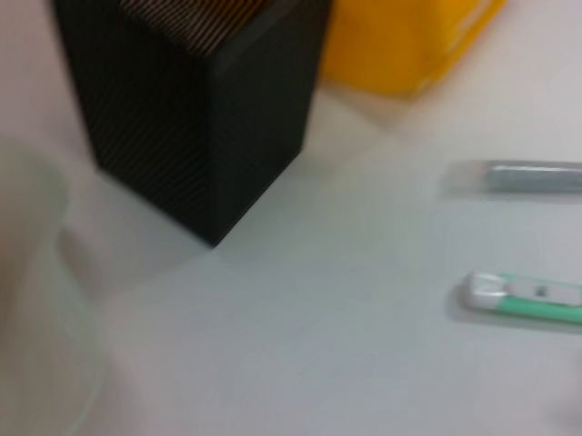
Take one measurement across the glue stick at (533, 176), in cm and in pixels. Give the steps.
True size ≈ 1.6 cm
Edge pixels: (533, 190), (534, 161)
Size in pixels = √((534 - 533)² + (190 - 161)²) = 29 px
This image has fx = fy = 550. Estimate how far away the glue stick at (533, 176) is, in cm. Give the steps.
Distance = focal length × true size / size in pixels = 550 × 1.6 / 29 = 30.3 cm
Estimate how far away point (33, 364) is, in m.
0.200
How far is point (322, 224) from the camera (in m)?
0.266
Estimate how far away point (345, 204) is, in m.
0.273
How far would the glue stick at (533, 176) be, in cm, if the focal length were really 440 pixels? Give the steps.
Distance = focal length × true size / size in pixels = 440 × 1.6 / 29 = 24.3 cm
